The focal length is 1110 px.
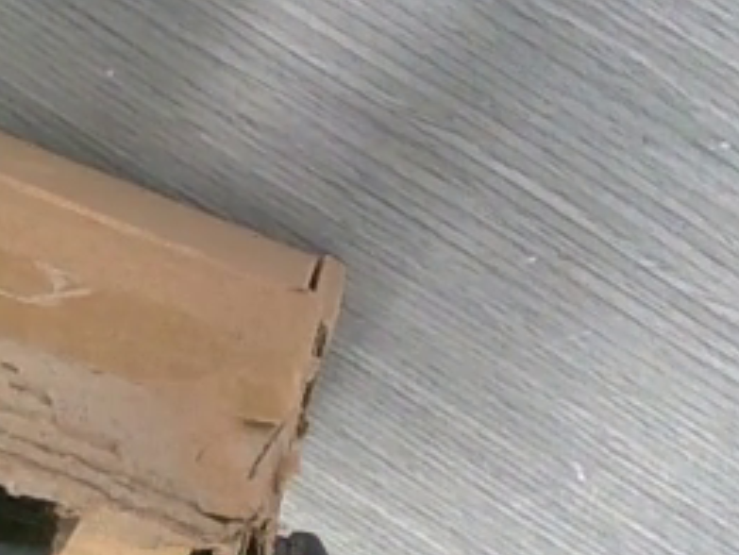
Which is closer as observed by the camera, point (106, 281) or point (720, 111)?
point (106, 281)

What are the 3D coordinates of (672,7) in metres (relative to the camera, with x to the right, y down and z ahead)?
(0.066, -0.059, 0.258)

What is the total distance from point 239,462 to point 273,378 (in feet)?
0.057

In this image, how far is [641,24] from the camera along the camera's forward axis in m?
0.259

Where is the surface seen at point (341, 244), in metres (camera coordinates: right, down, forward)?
(-0.007, -0.007, 0.263)

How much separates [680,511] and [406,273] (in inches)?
3.44

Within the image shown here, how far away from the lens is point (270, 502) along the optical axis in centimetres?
12.1

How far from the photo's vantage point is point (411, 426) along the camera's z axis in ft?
0.872

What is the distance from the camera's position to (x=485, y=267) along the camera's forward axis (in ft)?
0.862

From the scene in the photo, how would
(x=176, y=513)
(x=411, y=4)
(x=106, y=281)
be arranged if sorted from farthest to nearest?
1. (x=411, y=4)
2. (x=106, y=281)
3. (x=176, y=513)

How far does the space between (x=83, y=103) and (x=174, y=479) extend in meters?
0.164

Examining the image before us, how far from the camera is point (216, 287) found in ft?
0.491

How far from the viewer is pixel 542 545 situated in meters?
0.268

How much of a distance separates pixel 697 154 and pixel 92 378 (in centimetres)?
17.6

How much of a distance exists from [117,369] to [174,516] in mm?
23

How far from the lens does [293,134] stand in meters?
0.261

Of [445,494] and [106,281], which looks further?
[445,494]

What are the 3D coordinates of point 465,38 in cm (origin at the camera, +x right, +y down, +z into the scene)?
(2.1, -5.3, 25.9)

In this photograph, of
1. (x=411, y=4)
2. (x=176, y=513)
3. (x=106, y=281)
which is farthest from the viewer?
(x=411, y=4)

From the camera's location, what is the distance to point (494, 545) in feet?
0.879

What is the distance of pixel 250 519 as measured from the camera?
0.377 ft

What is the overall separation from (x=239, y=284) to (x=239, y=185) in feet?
0.368

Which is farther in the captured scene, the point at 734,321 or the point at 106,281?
the point at 734,321
